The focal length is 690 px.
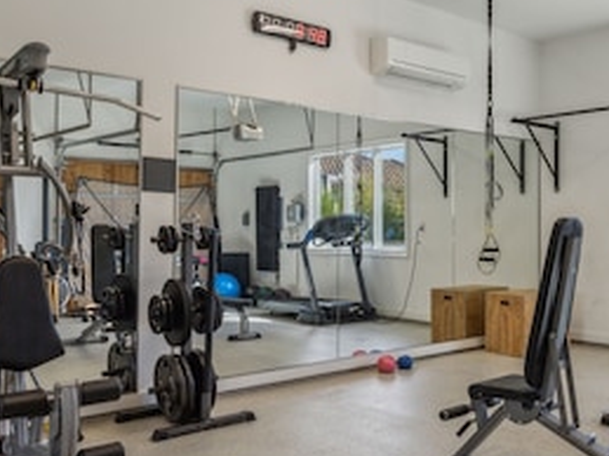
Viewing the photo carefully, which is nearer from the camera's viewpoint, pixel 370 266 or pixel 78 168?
pixel 78 168

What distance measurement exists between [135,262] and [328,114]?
1946 millimetres

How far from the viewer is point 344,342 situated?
5952 mm

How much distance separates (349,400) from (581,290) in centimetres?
325

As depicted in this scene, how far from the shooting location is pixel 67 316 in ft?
14.9

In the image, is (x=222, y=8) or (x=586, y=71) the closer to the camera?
(x=222, y=8)

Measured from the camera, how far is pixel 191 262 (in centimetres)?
435

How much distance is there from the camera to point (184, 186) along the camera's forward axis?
493 cm

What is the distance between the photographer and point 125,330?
4.82m

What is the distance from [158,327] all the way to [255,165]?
1549 mm

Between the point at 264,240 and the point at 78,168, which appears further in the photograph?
the point at 264,240

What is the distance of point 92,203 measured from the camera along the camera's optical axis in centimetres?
476

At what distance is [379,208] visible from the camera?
6.36 meters

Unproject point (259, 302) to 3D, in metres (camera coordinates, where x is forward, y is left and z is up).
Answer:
(5.98, 0.34, -0.63)

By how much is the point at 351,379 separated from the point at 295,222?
1.41 metres

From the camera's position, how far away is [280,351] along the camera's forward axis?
5.70 metres

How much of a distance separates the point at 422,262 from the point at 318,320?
1274 mm

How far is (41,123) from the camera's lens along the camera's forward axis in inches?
173

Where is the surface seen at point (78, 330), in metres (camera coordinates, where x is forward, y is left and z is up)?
(4.76, 1.41, -0.67)

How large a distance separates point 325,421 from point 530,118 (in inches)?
168

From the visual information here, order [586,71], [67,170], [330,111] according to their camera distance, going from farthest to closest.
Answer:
[586,71] > [330,111] > [67,170]

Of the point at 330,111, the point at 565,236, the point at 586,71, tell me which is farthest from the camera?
the point at 586,71

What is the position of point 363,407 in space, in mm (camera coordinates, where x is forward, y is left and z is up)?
(4614, -417, -1217)
